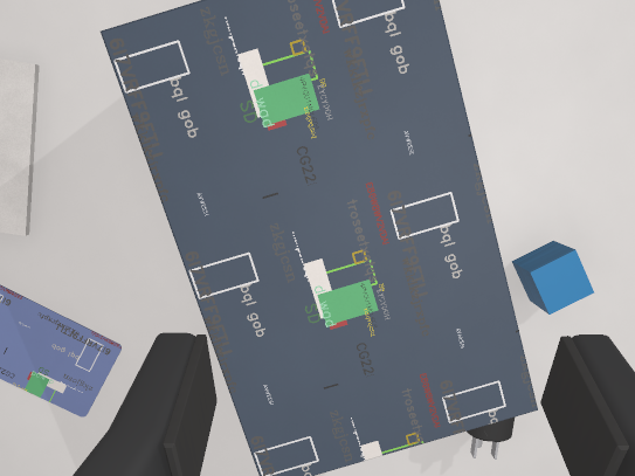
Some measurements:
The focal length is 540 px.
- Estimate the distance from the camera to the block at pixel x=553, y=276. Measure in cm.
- Around 29.9 centimeters
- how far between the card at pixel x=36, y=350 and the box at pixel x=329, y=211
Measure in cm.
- Around 21.8 centimeters
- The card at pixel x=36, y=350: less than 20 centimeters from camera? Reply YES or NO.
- NO
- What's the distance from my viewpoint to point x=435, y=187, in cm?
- Around 22.3 centimeters
